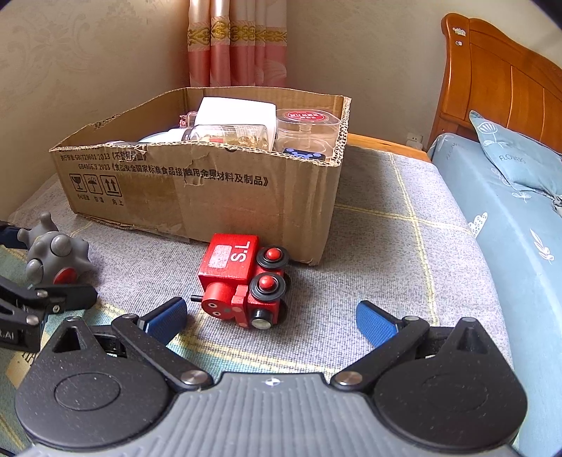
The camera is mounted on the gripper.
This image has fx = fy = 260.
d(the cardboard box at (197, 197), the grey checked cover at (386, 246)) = 5.8 inches.
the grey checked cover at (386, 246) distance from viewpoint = 7.7 inches.
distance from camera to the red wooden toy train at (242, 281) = 5.3 inches.
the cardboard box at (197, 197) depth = 6.2 inches.
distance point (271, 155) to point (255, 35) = 30.4 inches.
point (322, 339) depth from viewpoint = 5.5 inches.
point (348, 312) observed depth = 6.0 inches.
